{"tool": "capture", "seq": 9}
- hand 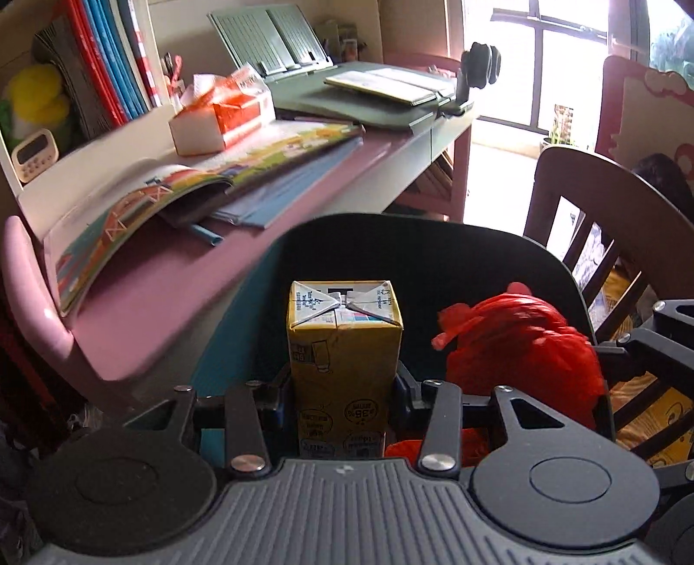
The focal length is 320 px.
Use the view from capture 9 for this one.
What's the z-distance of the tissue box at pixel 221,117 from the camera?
approximately 0.324 m
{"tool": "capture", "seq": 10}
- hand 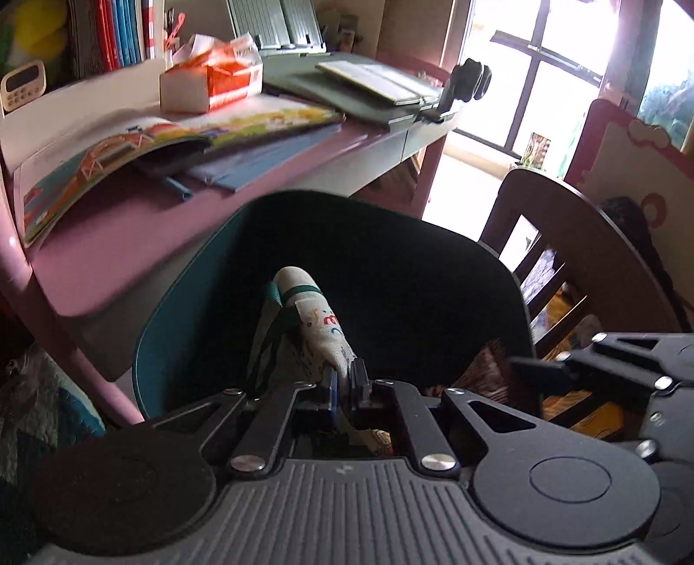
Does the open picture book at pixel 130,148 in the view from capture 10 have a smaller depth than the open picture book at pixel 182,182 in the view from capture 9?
yes
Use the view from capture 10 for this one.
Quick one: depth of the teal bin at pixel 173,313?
approximately 0.168 m
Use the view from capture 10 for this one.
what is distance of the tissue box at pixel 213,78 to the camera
approximately 0.304 m
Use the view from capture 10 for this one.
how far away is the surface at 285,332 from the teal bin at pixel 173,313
approximately 0.069 m
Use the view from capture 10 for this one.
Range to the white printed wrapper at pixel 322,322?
approximately 0.150 m
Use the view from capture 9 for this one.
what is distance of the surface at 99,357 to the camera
approximately 0.172 m
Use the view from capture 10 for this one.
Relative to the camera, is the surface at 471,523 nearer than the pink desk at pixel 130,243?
yes
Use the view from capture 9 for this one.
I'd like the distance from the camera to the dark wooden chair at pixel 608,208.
approximately 0.267 m
